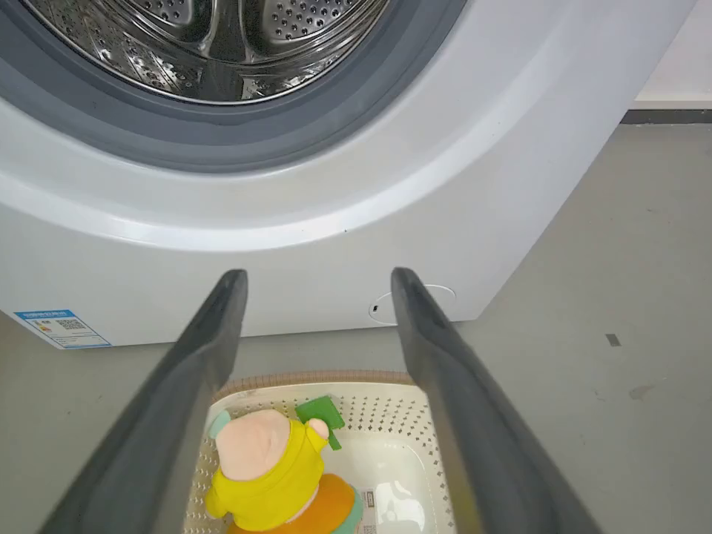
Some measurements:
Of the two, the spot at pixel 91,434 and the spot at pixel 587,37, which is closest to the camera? The spot at pixel 587,37
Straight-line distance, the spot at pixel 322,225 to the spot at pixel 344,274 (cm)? About 7.8 cm
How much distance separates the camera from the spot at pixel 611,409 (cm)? About 52.0 cm
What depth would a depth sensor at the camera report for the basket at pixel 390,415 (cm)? About 43.5 cm
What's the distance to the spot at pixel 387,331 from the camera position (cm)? About 56.2 cm
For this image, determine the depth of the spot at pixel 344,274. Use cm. About 40.7 cm
